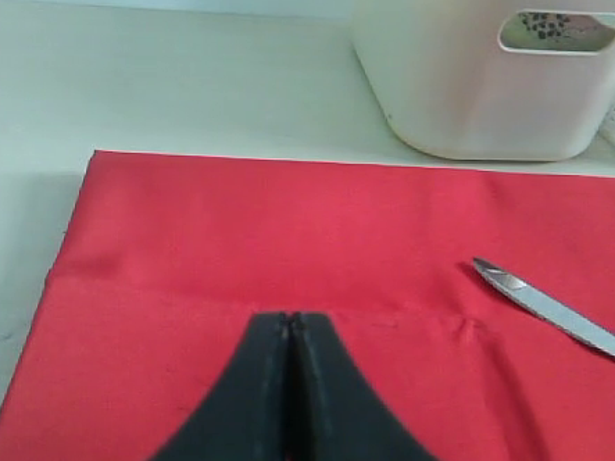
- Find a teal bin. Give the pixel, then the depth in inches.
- Not in this picture.
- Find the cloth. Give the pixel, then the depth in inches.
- (261,240), 15 inches
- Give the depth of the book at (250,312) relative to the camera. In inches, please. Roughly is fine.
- Not in view.
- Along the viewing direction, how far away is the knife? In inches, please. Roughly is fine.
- 14 inches.
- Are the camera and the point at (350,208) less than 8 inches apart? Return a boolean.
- False
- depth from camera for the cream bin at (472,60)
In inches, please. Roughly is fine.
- 17 inches.
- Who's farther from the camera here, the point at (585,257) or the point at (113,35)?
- The point at (113,35).
